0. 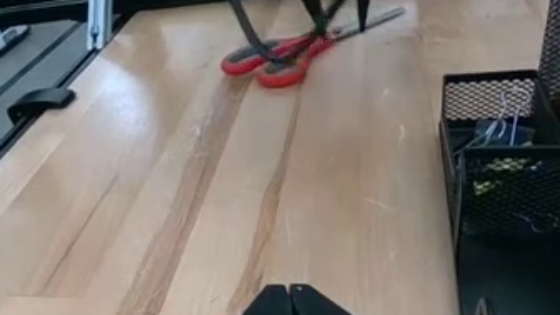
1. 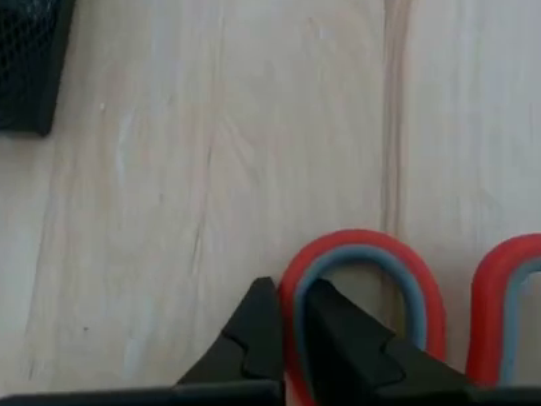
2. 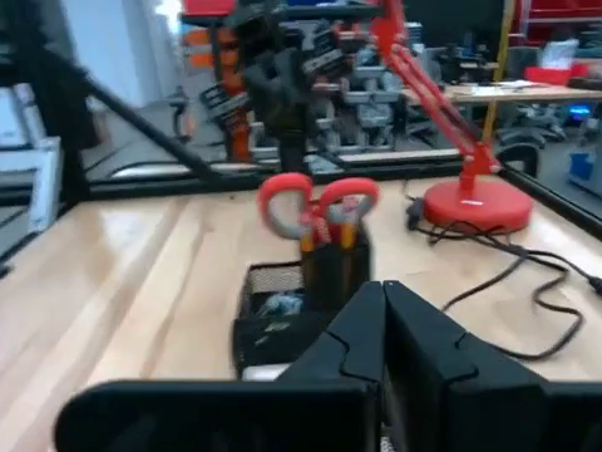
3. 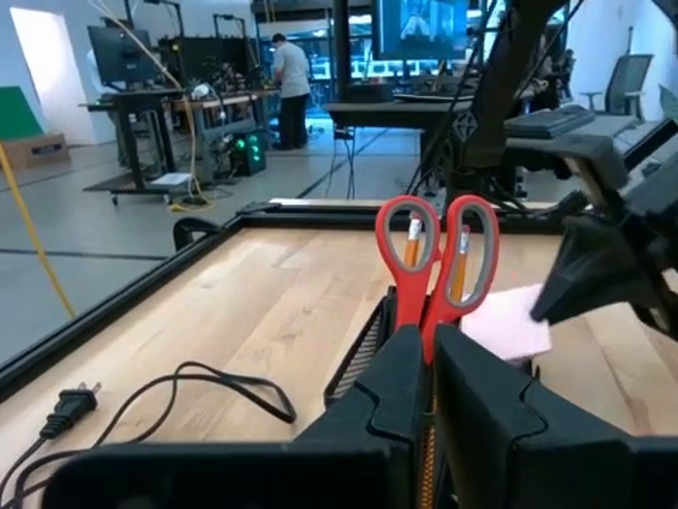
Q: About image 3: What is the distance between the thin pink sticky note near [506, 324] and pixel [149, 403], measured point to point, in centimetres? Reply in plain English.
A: I get 28.8 centimeters.
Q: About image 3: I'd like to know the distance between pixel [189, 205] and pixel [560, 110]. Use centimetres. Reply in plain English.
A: They're about 321.2 centimeters apart.
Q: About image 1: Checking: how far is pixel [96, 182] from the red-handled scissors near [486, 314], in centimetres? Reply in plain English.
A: That's roughly 10.0 centimeters.
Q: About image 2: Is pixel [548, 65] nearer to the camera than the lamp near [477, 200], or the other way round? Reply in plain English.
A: That's the lamp near [477, 200].
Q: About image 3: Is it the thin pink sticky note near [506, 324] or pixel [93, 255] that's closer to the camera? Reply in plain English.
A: The thin pink sticky note near [506, 324] is closer to the camera.
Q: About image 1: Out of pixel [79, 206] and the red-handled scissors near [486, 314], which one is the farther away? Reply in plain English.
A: I'd go with pixel [79, 206].
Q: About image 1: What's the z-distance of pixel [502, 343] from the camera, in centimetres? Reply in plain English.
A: About 9.0 centimeters.
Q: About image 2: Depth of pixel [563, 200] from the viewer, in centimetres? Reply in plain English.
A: I'd estimate 53.8 centimeters.
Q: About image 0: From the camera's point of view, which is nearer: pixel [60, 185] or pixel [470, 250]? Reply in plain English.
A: That's pixel [470, 250].
